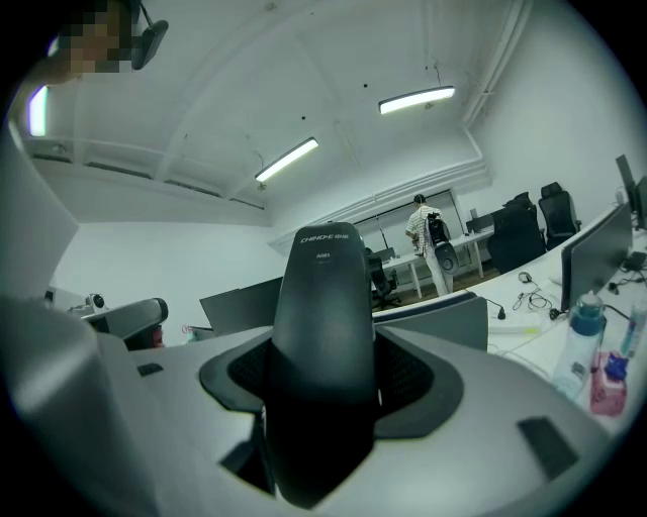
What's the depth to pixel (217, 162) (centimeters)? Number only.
227.4

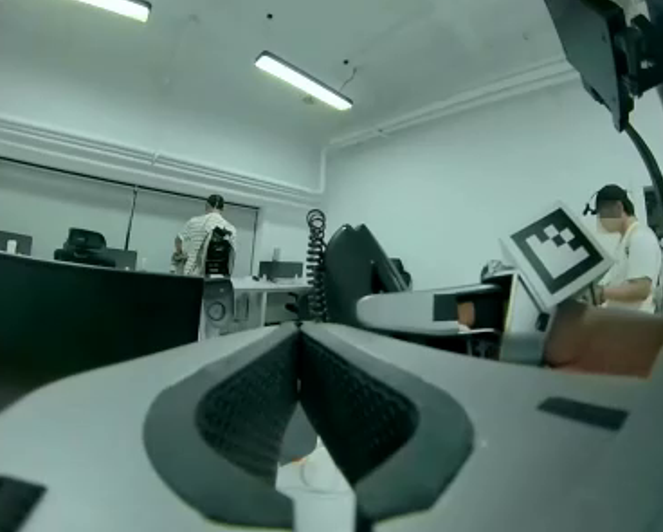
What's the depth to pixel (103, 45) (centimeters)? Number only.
183.3

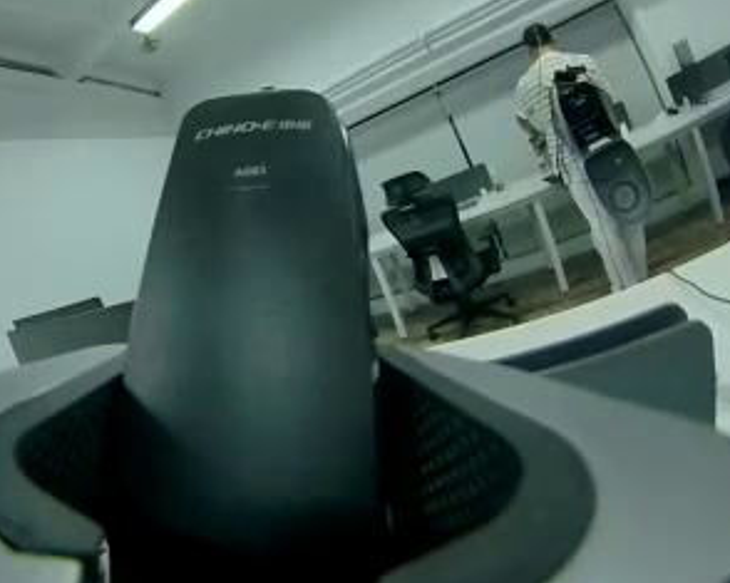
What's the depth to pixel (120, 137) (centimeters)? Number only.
298.8

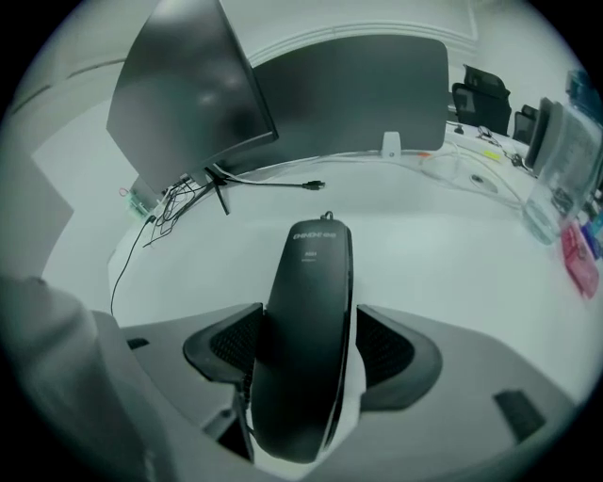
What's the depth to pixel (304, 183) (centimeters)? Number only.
31.2

